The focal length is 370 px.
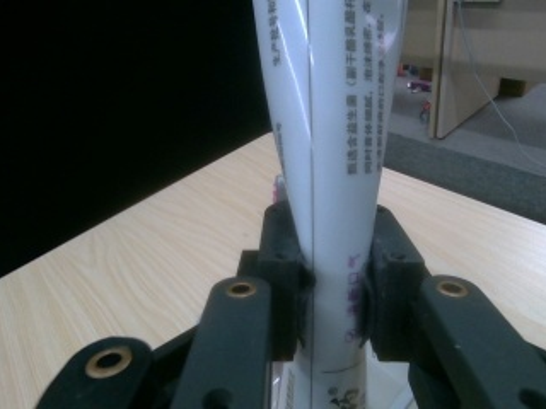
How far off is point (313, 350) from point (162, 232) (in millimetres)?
427

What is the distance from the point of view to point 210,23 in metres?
0.613

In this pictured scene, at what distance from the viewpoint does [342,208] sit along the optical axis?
74mm

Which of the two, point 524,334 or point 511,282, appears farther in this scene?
point 511,282

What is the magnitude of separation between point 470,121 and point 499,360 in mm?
2034

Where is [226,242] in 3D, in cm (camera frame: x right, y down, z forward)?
(-5.5, 4.5, 44.1)

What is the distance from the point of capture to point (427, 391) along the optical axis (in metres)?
0.066

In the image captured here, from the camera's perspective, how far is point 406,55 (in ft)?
5.486

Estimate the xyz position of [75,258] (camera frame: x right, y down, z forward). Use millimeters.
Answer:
(-245, 67, 472)

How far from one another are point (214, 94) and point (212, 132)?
0.216 ft

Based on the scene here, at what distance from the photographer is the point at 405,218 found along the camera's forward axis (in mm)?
414

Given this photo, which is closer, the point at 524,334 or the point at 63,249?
the point at 524,334

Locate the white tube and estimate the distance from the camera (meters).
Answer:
[330,128], 0.068 meters

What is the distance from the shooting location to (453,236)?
38.1cm

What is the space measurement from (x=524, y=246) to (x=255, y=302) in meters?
0.381

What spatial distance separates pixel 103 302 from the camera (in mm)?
402

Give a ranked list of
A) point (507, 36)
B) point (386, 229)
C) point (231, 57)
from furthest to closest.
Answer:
point (507, 36) → point (231, 57) → point (386, 229)

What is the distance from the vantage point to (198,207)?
1.667 feet
